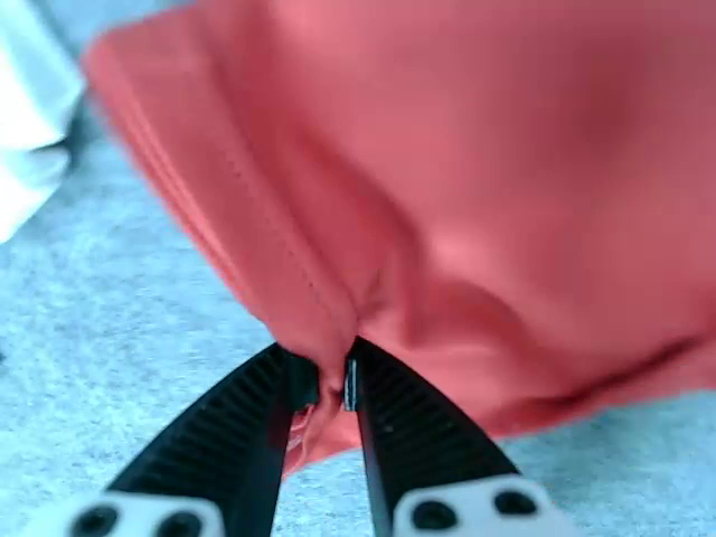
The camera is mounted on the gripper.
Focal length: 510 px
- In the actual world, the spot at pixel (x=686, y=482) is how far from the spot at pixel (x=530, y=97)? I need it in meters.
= 0.22
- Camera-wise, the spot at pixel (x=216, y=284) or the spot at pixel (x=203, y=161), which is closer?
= spot at pixel (x=203, y=161)
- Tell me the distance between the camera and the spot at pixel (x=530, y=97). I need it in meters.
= 0.11
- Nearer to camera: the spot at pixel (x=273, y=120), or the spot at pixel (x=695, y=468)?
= spot at pixel (x=273, y=120)
